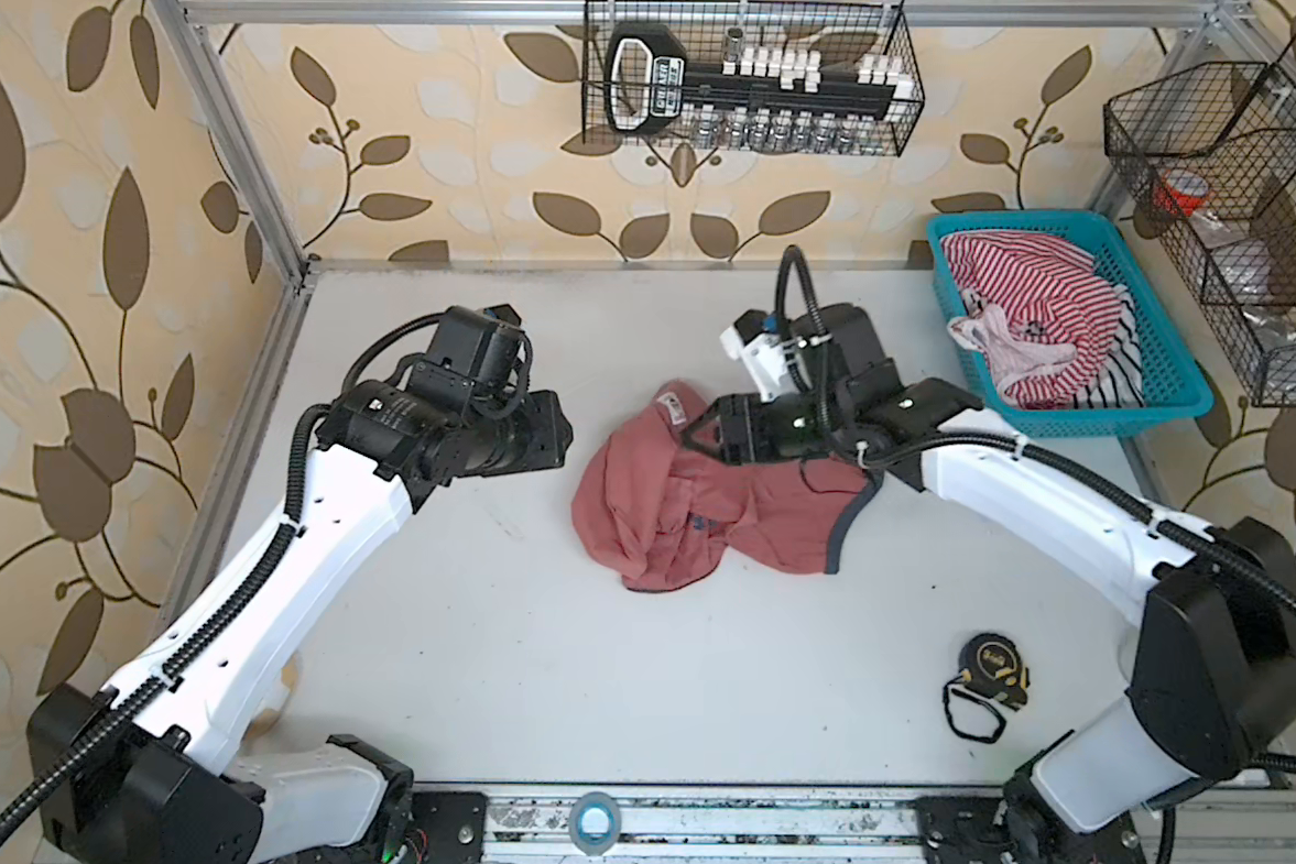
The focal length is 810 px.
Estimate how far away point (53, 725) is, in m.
0.40
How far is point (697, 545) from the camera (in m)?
0.93
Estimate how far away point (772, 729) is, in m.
0.82
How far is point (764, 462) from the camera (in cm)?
74.5
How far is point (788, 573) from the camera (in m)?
0.92
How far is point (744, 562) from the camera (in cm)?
92.9
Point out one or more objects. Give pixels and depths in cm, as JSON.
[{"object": "red capped plastic bottle", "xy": [1260, 274], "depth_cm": 80.3}, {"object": "black tape measure", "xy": [967, 689], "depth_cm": 83.5}, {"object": "round blue button", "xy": [595, 821], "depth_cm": 77.1}, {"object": "black socket set tool", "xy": [751, 98], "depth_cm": 85.5}]
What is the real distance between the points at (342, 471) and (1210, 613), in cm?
50.3
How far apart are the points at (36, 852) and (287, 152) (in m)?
0.83
